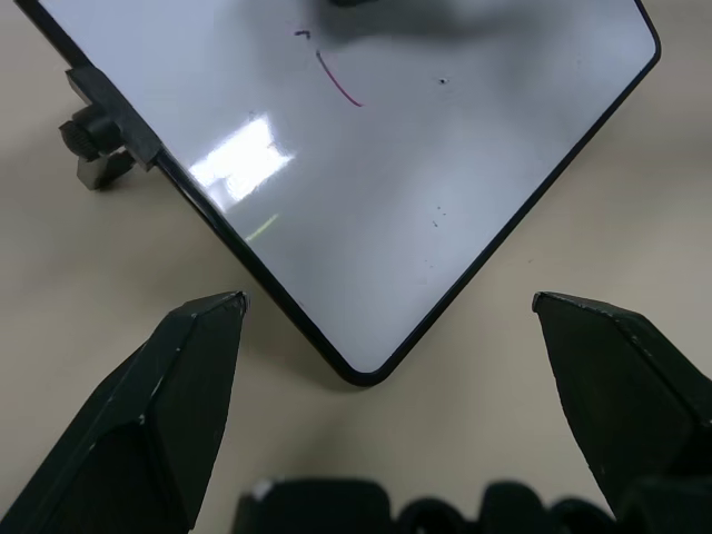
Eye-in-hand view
1. The small black knob at (91, 136) or the short reddish stroke at (339, 82): which one is nearer the camera?
A: the small black knob
B: the short reddish stroke
A: the small black knob
2. Report the point-to-point distance between the short reddish stroke at (339, 82) and the small black knob at (91, 136).
A: 8 cm
B: 5 cm
A: 8 cm
3. Between the spot at (572, 77) and the spot at (72, 76), which is nearer the lens?
A: the spot at (572, 77)
B: the spot at (72, 76)
B: the spot at (72, 76)
4. Report the depth value at the spot at (643, 397).
A: 3 cm
B: 7 cm
B: 7 cm
5. Say the depth of the spot at (265, 105).
A: 89 cm
B: 27 cm
C: 49 cm
D: 14 cm
D: 14 cm
6. I want to know how far the spot at (265, 105) is from the spot at (118, 136).
A: 8 cm
B: 15 cm
C: 5 cm
C: 5 cm
